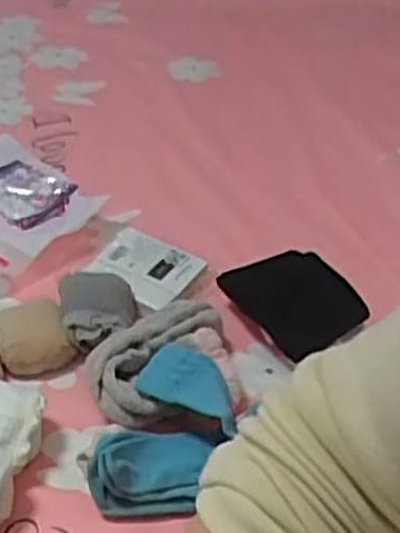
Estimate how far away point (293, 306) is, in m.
0.721
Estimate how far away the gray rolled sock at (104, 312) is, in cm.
72.7
